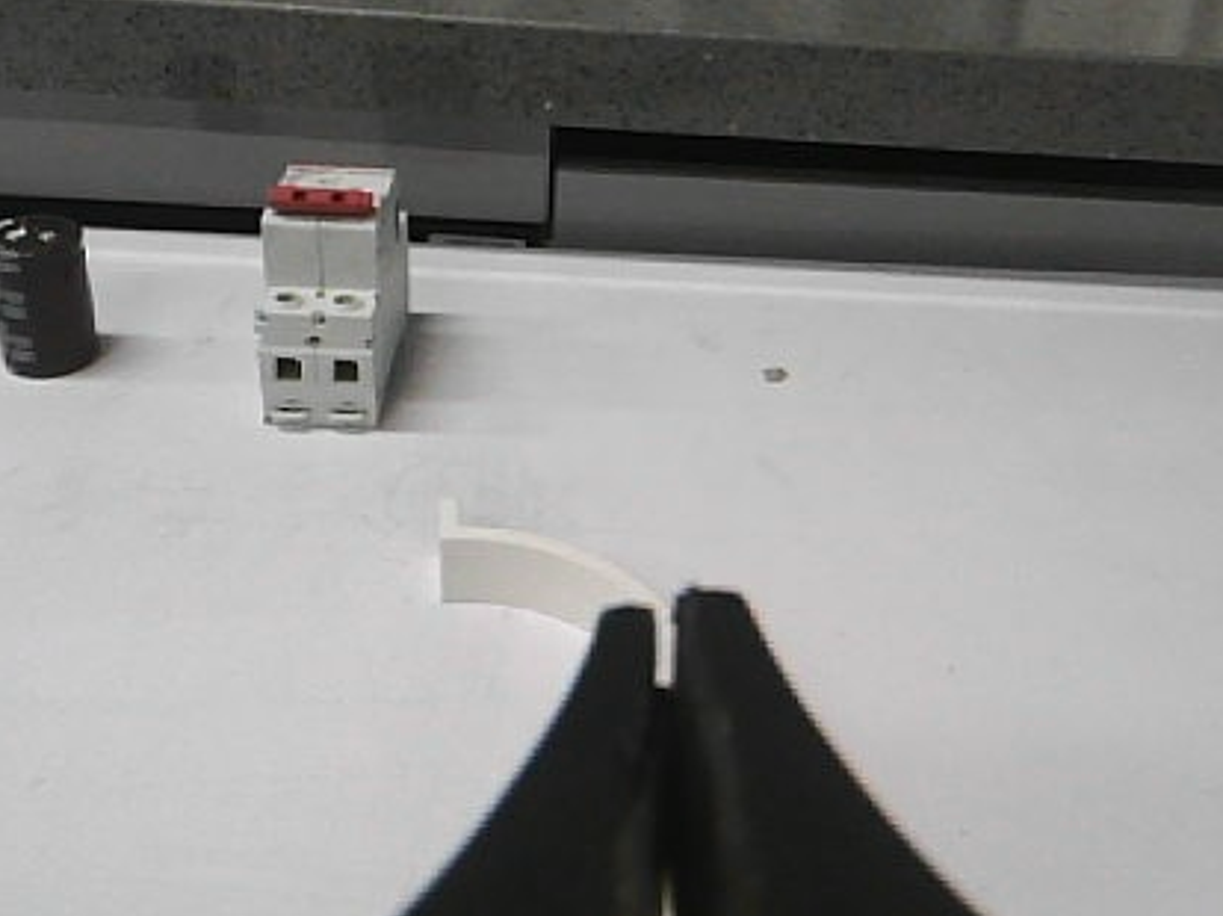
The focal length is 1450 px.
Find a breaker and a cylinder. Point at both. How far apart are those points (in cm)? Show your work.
Breaker: at (335, 243), depth: about 45.0 cm
Cylinder: at (33, 258), depth: about 46.2 cm
Offset in the image plane: about 9.7 cm
Depth offset = 46.2 - 45.0 = 1.2 cm
Total distance = sqrt(offset in the image plane^2 + depth offset^2) = sqrt(9.7^2 + 1.2^2) = 9.8 cm
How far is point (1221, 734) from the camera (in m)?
0.373
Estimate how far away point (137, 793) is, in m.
0.334
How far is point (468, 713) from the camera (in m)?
0.362
